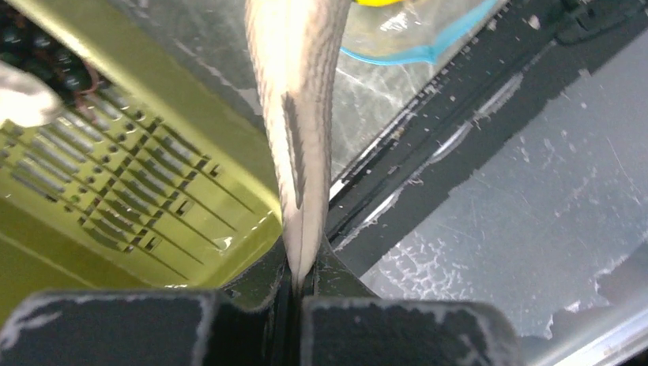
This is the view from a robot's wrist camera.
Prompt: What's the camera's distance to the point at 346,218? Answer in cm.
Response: The distance between the lens and the point at 346,218 is 41.7 centimetres.

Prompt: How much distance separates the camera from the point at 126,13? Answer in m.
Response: Along the camera's viewing axis, the point at 126,13 is 0.316 metres out.

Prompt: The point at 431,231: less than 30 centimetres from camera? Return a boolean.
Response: False

